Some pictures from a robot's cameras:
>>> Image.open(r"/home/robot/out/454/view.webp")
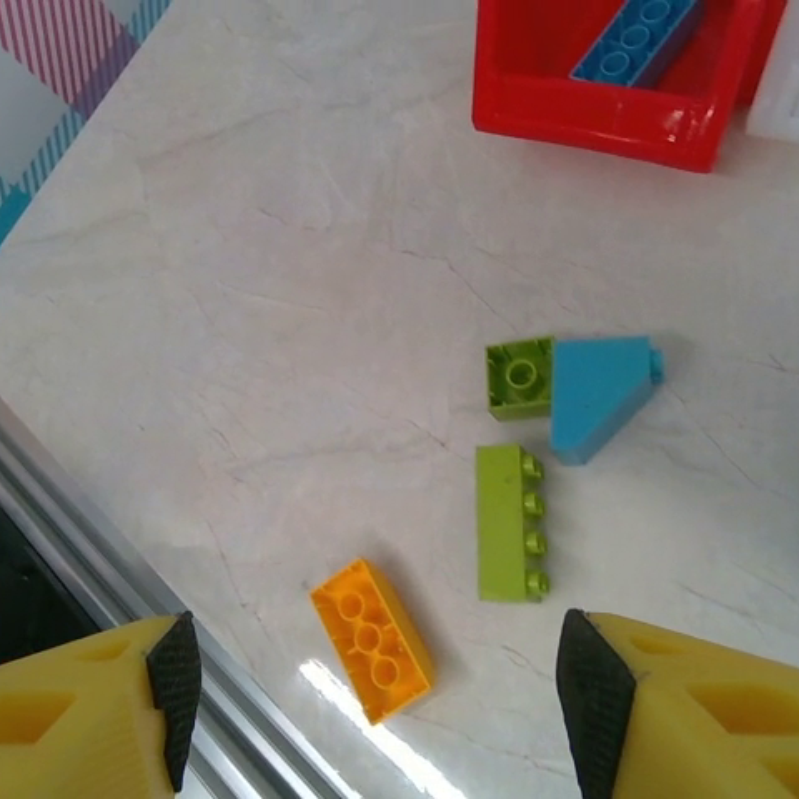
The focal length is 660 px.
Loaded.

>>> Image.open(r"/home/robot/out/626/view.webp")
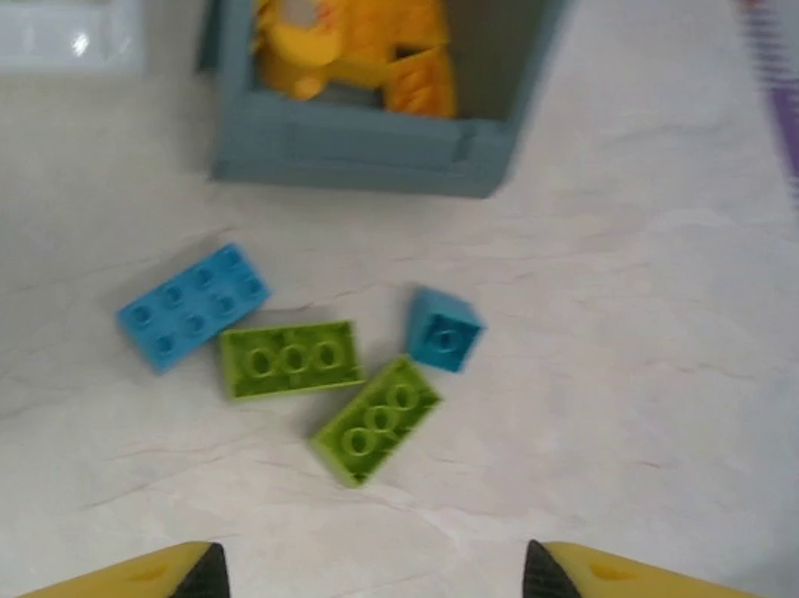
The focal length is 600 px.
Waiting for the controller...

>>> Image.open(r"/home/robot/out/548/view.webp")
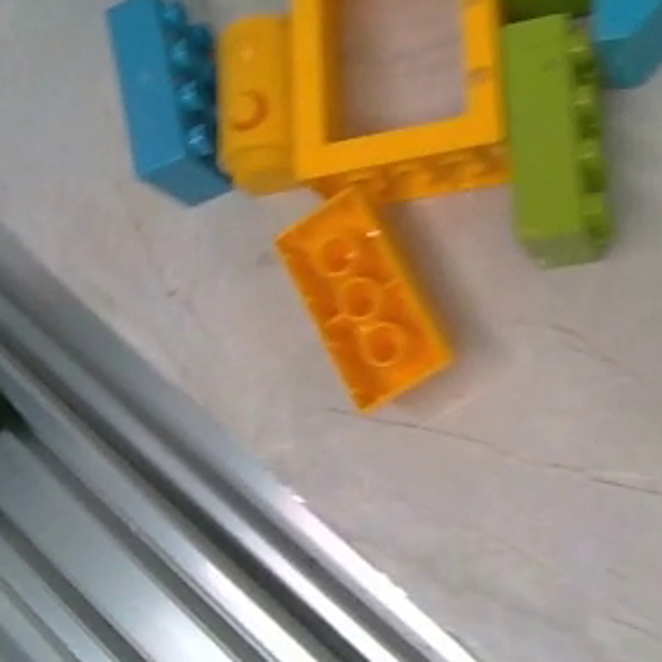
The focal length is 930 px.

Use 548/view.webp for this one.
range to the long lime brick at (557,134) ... 25 cm
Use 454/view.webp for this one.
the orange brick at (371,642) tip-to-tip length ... 6 cm
